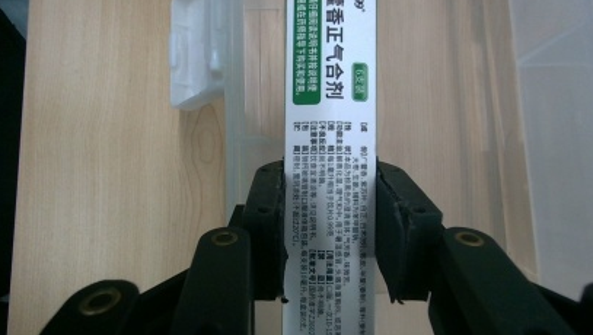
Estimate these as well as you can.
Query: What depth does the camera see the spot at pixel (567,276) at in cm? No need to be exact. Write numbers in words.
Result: Twenty-two centimetres.
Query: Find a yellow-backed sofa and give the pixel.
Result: Not in frame.
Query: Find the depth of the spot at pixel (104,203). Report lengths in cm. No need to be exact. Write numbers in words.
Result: Twenty-two centimetres.
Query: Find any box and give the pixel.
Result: (330,80)
